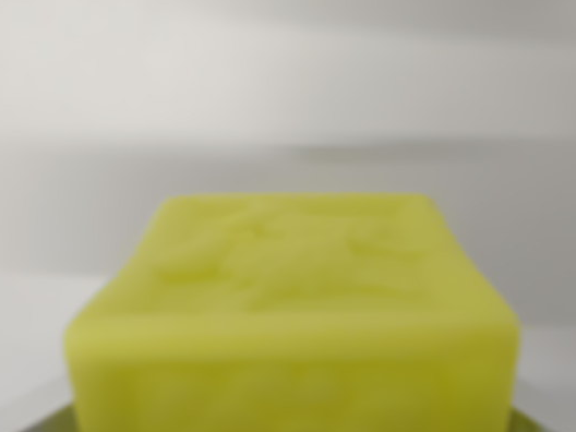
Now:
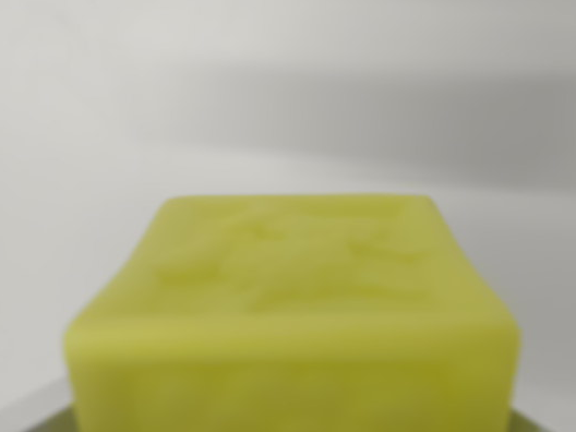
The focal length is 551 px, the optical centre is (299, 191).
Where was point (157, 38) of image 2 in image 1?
[21, 51]
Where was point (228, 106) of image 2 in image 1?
[161, 176]
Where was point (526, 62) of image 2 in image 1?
out of view
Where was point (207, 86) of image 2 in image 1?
[121, 140]
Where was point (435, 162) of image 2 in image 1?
[545, 275]
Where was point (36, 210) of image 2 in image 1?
out of view
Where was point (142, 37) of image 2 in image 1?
out of view
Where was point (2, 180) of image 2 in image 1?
out of view
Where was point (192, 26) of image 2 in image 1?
[86, 28]
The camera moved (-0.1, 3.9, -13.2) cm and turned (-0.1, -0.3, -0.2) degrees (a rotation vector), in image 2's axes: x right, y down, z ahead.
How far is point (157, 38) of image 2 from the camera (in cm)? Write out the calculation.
Same point in image 1: (21, 51)
Lens distortion: small
With the camera's turn undone = (21, 51) rotated by (0.1, 0.3, 0.2) degrees = (25, 49)
Parallax in x = 25 - 157 = -132 px
Pixels from centre = 25 - 299 = -274 px
Depth = (focal length · move right - pixels from centre · move ahead) / parallax = (551 · (-0.1) - (-274) · (-13.2)) / (-132) = (-55.1 - 3616.8) / (-132) = -3671.9 / (-132) = 27.8 cm
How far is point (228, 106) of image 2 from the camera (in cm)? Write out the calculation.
Same point in image 1: (161, 176)
Lens distortion: small
With the camera's turn undone = (161, 176) rotated by (0.1, 0.3, 0.2) degrees = (164, 175)
Parallax in y = 175 - 106 = 69 px
Pixels from centre = 175 - 191 = -16 px
Depth = (focal length · move down - pixels from centre · move ahead) / parallax = (551 · 3.9 - (-16) · (-13.2)) / 69 = (2148.9 - 211.2) / 69 = 1937.7 / 69 = 28.1 cm
